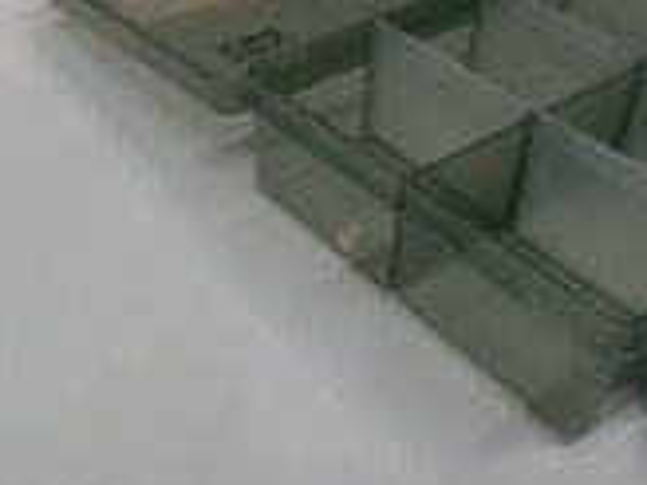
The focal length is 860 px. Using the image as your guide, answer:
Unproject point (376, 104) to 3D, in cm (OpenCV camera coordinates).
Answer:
(1.6, -4.4, 28.2)

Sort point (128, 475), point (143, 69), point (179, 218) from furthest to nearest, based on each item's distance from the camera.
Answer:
point (143, 69) > point (179, 218) > point (128, 475)

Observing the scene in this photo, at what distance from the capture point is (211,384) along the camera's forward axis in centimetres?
21.1

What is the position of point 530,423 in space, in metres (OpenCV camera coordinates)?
(0.050, 0.044, 0.207)

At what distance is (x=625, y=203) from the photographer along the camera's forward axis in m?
0.224

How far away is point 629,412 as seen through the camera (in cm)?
21.2

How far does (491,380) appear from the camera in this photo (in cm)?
21.6

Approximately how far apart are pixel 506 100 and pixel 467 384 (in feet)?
0.262

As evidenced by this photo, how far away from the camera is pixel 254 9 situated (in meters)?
0.358

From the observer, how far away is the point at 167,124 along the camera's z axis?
295 mm

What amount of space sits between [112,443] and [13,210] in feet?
0.312

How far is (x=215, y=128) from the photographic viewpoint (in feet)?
0.964

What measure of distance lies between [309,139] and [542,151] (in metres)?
0.062

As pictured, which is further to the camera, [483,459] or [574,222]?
[574,222]

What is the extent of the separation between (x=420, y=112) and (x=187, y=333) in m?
0.102

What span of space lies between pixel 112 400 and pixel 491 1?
0.180 m

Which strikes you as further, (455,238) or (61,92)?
(61,92)

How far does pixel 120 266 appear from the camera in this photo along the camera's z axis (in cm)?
24.1

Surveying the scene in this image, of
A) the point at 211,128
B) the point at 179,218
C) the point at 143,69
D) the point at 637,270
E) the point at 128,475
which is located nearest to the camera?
the point at 128,475

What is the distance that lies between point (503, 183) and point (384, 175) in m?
0.042

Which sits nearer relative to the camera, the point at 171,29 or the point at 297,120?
the point at 297,120

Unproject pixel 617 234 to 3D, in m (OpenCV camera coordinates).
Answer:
(0.076, -0.002, 0.229)

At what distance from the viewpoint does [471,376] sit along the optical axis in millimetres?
217
